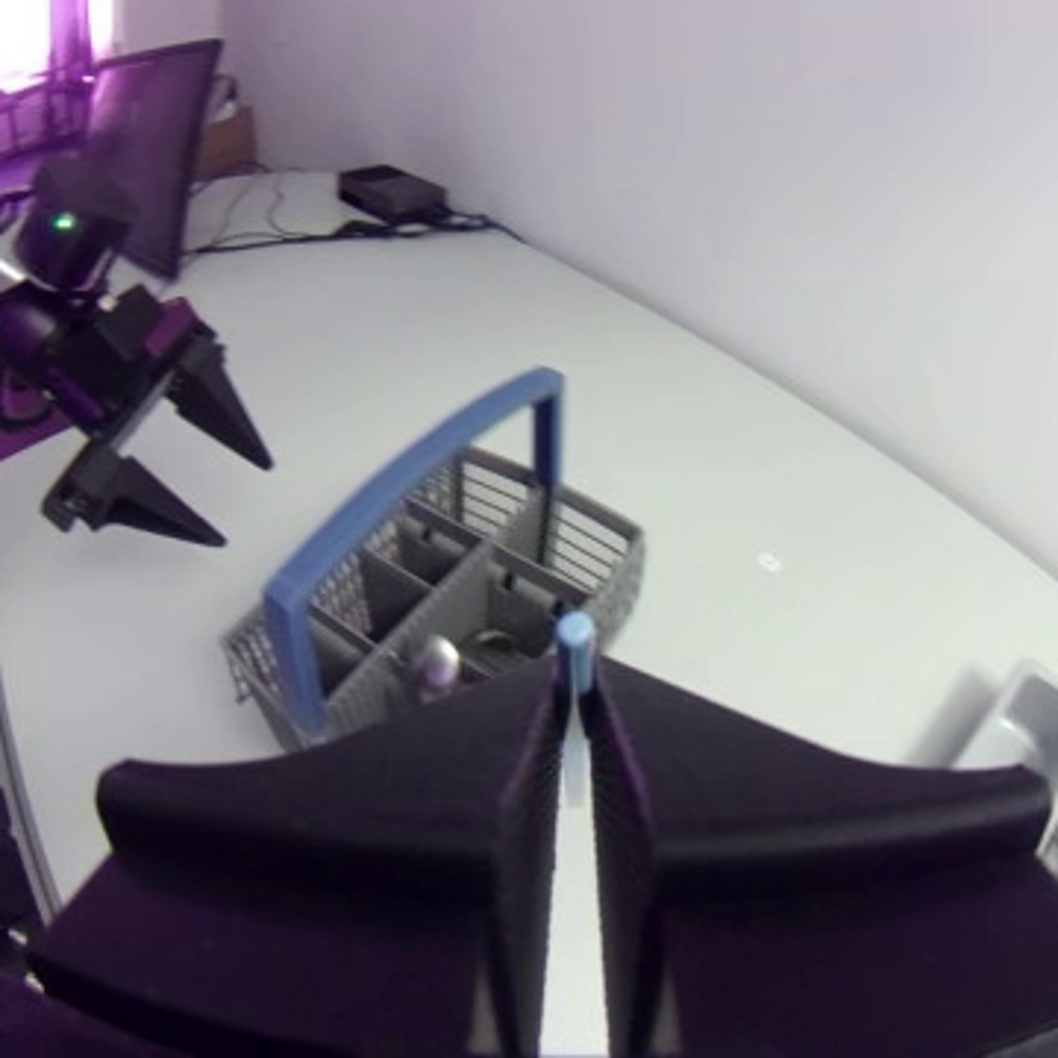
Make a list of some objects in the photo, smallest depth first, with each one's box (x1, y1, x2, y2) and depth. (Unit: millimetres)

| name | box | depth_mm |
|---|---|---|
| metal spoon | [411, 635, 461, 702] | 318 |
| gray cutlery basket | [223, 370, 644, 749] | 397 |
| black computer monitor | [82, 38, 220, 279] | 804 |
| brown cardboard box | [194, 106, 256, 179] | 1850 |

